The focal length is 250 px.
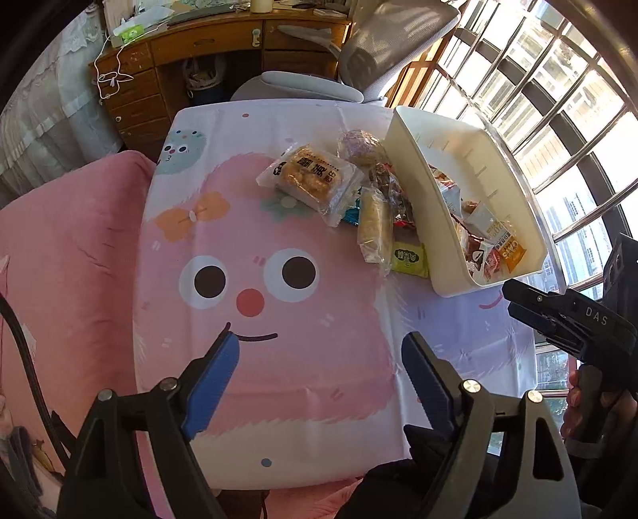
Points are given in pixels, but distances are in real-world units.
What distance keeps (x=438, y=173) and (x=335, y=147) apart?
0.18m

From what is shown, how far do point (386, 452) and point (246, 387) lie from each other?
19.9 centimetres

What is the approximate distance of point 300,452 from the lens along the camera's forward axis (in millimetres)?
234

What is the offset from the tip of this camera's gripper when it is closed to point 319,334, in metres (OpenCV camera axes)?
(0.003, 0.041, 0.153)

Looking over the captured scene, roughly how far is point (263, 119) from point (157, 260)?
1.005 feet

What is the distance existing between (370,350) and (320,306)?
0.08 metres

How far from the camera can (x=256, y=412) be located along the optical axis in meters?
0.24

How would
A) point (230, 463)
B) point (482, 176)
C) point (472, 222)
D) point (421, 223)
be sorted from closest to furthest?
point (230, 463) → point (421, 223) → point (472, 222) → point (482, 176)

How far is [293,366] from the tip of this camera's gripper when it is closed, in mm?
158

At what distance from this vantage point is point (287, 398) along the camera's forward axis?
0.833 ft

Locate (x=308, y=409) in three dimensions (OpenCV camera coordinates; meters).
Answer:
(-0.011, 0.160, 0.253)

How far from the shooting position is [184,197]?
313 millimetres

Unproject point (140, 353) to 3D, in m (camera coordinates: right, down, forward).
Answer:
(-0.224, 0.104, 0.239)

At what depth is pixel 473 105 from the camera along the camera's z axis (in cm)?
48.0

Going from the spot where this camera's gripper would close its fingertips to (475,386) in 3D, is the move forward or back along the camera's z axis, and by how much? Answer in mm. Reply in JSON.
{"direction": "back", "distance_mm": 61}

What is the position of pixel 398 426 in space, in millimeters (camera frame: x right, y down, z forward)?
(105, 201, 258)

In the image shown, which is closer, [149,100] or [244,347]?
[244,347]

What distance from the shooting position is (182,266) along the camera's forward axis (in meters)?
0.28

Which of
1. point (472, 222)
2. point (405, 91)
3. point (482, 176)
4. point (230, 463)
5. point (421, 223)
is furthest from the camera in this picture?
point (405, 91)

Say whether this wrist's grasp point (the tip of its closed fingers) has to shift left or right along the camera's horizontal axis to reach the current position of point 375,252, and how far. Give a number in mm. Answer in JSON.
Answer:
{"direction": "right", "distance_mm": 64}

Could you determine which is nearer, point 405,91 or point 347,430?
point 347,430

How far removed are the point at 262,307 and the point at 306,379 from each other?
9.9 centimetres

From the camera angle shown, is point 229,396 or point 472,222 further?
point 472,222

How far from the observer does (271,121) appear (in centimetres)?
38.5

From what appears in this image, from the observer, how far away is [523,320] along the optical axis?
184mm

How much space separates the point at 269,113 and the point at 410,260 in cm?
36.8

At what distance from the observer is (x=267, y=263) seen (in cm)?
30.1
